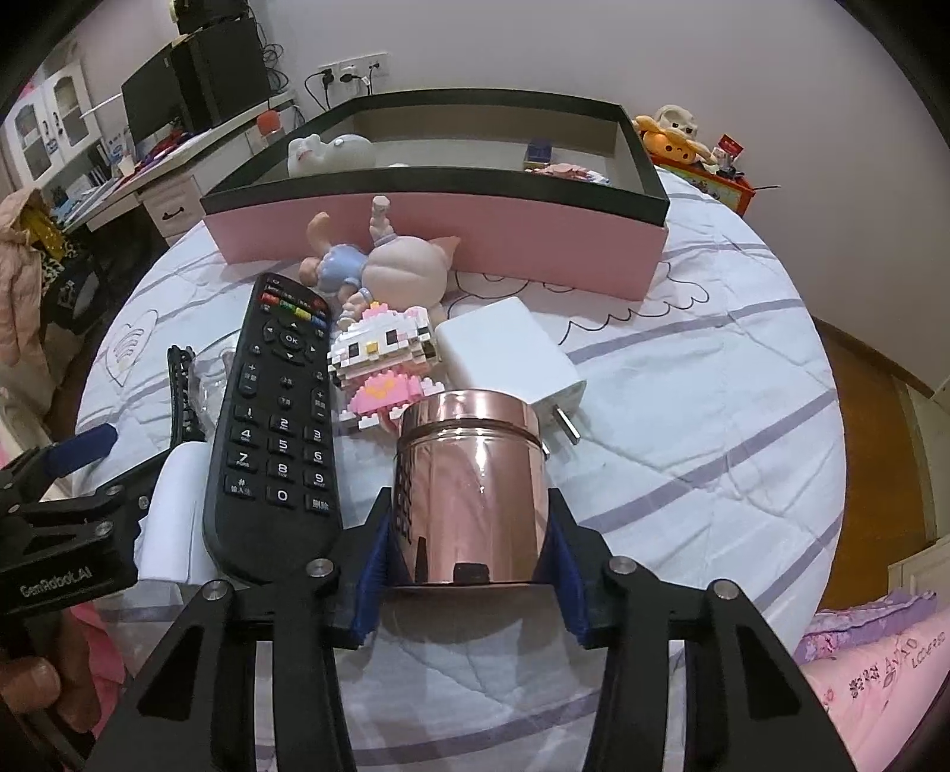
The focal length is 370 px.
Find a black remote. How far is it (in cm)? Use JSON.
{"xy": [272, 499], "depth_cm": 8.8}
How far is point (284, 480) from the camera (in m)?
0.094
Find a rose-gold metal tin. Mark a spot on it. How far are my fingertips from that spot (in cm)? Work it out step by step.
Where the fingertips would meet: pixel (471, 507), depth ≈ 12.9 cm
Rose-gold metal tin: pixel (469, 492), depth ≈ 8.8 cm
Forward = object depth − fingertip depth = 8.8 − 12.9 = -4.1 cm
Right of the fingertips ≈ -0.1 cm
Down from the fingertips ≈ -1.6 cm
Total distance = √(forward² + right² + down²) = √((-4.1)² + (-0.1)² + (-1.6)²) = 4.4 cm
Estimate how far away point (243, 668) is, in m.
0.053
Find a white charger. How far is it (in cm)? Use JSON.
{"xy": [496, 347], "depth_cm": 13.3}
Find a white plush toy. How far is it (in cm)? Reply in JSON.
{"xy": [351, 151], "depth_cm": 21.0}
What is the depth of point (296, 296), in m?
0.155
